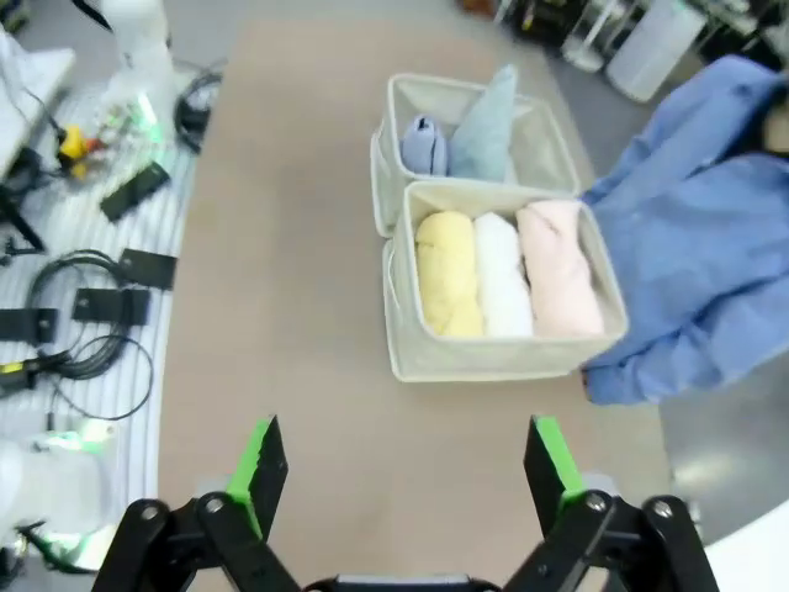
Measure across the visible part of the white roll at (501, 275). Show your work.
Physical size ~ 6.0 cm
Edge pixels: (479, 279), (522, 272)
Apparent size = sqrt((522 - 479)**2 + (279 - 272)**2) = 44 px
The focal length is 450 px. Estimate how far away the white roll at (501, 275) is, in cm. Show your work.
Distance from the camera = focal length * physical size / apparent size = 450 * 6.0 / 44 = 61.4 cm
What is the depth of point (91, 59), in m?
1.840
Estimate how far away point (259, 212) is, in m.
0.642
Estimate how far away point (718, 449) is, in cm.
168.6
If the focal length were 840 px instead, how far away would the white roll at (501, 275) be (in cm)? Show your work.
Distance from the camera = focal length * physical size / apparent size = 840 * 6.0 / 44 = 114.5 cm
